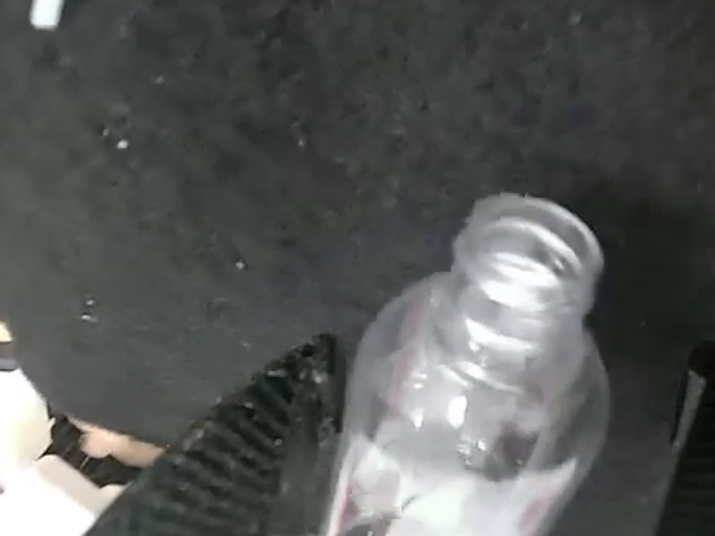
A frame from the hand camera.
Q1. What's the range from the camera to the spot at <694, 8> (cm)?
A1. 9.0

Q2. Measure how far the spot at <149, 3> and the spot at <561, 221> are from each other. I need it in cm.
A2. 7.3

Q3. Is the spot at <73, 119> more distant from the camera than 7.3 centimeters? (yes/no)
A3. Yes

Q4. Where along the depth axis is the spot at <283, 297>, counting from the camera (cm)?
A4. 14.7

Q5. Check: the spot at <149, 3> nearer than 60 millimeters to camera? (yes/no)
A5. No

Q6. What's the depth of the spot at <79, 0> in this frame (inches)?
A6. 4.5

